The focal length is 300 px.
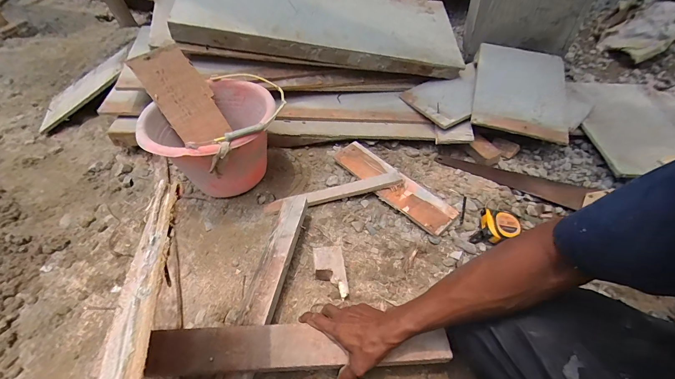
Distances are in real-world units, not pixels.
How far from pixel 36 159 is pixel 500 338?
1273 mm

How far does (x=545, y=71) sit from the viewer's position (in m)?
1.073

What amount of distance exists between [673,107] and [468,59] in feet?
2.086

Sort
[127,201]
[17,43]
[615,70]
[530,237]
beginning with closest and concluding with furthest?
[530,237] → [127,201] → [615,70] → [17,43]

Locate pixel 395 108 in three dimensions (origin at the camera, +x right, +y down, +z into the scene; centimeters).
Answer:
(18.1, -25.6, 94.8)

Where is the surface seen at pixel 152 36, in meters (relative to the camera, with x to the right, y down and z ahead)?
(-0.476, -0.395, 0.778)

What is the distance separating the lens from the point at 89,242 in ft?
2.384

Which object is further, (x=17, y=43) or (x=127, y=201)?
(x=17, y=43)

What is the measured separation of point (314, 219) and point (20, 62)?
167.2 cm

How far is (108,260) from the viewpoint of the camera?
68.2 centimetres

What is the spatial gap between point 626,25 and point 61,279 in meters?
2.191

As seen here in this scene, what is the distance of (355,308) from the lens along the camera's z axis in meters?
0.459

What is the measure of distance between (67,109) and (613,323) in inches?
57.11

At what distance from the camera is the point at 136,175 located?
35.06 inches

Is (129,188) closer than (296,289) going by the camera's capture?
No

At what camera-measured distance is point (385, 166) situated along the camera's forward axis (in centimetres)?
81.7

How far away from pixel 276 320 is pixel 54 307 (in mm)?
469

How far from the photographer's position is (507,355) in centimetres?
35.7

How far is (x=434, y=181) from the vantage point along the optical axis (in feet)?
2.702

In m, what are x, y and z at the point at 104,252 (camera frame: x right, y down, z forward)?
(-0.538, 0.145, 0.698)

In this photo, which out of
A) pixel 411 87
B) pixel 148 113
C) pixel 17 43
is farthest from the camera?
pixel 17 43

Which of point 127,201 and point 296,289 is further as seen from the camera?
point 127,201

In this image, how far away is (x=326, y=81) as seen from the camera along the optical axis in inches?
36.94
